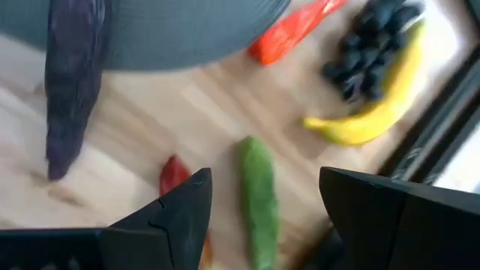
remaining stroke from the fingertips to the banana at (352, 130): 152 mm
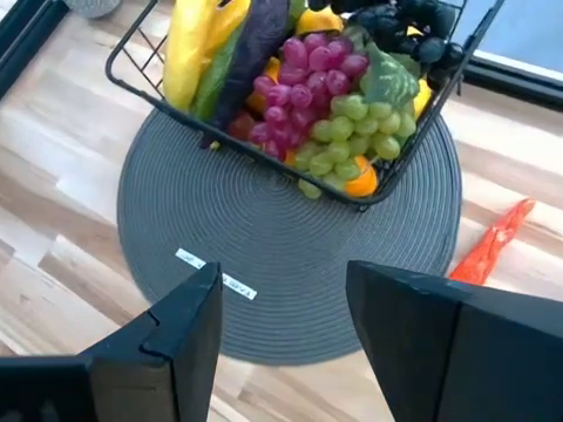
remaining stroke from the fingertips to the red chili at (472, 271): 197 mm
